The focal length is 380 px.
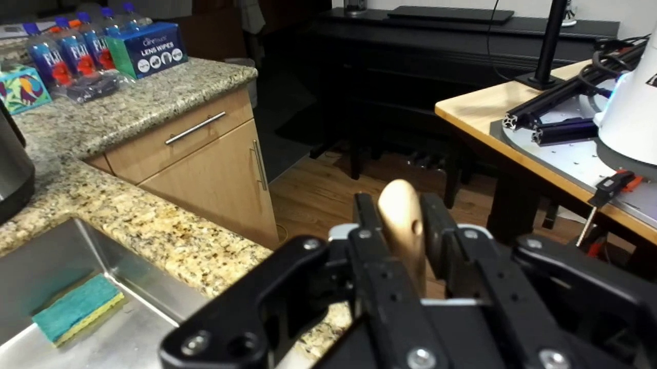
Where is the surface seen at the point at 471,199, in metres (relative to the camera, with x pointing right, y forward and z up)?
(0.688, 1.837, -0.070)

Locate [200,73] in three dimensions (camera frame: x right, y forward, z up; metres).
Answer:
(-0.383, 1.111, 0.332)

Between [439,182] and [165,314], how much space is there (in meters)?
1.589

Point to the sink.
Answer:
(141,344)

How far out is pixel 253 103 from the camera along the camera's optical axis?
279.7 centimetres

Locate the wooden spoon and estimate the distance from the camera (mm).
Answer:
[405,239], 153 mm

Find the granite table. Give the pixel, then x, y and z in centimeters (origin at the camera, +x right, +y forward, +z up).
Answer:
(164, 235), at (-23.7, 53.6, -7.2)

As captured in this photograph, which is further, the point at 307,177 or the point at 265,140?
the point at 265,140

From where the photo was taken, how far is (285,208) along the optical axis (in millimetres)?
1877

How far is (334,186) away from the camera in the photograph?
1990 mm

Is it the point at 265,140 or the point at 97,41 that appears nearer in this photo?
the point at 97,41

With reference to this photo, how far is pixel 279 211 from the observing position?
1.866 metres

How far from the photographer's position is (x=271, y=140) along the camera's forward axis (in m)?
2.416

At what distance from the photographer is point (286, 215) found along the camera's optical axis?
1.842 m

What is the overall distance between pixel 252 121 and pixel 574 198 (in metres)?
0.905

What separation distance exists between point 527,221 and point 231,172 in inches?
33.08

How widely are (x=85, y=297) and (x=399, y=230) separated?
66.7 cm

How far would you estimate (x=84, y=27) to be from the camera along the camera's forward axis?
3.593ft

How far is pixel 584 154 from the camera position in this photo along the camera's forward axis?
1.929 ft
